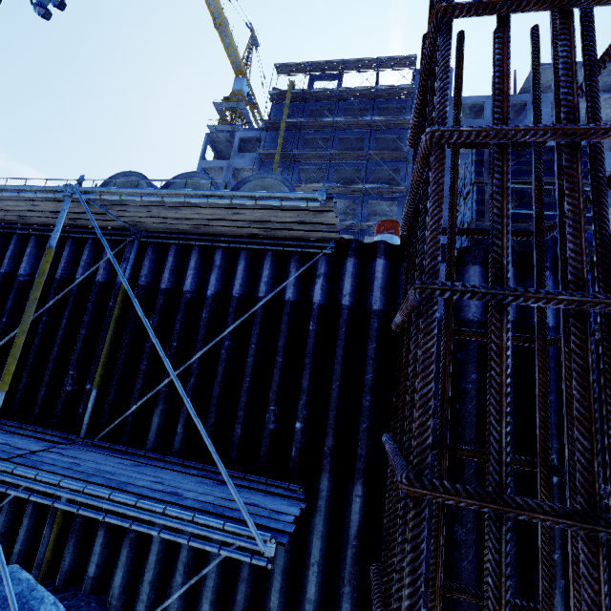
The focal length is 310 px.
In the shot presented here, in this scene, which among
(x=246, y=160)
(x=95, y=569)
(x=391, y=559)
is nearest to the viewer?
(x=391, y=559)

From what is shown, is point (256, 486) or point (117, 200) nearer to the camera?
point (256, 486)

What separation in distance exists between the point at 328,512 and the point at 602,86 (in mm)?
50686

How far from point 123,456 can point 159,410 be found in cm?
82

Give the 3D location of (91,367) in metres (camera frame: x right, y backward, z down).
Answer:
(-4.14, -5.91, 1.19)

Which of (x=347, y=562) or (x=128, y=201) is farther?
(x=128, y=201)

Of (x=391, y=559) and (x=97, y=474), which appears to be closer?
(x=391, y=559)

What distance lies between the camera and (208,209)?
480 cm

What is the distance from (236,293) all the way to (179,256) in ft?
5.03

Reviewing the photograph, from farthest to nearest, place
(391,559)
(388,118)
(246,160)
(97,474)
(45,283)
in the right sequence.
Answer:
(246,160) → (388,118) → (45,283) → (97,474) → (391,559)

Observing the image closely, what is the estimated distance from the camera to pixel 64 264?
644 cm

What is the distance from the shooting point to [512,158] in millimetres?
6234

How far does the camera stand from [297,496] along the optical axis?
4.26 m

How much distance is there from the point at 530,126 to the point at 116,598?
7226 millimetres

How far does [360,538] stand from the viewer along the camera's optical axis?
4.39 metres

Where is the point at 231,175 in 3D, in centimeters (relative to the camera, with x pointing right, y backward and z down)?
(-864, -3566, -1521)

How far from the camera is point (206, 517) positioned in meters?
3.25

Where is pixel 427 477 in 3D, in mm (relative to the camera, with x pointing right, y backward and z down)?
(242, -606, 342)

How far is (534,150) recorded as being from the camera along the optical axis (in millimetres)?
1186

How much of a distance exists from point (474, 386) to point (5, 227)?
10.2 metres

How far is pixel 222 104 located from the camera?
51.5 metres

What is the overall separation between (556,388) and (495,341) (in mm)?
5127

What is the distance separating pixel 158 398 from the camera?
5363 millimetres
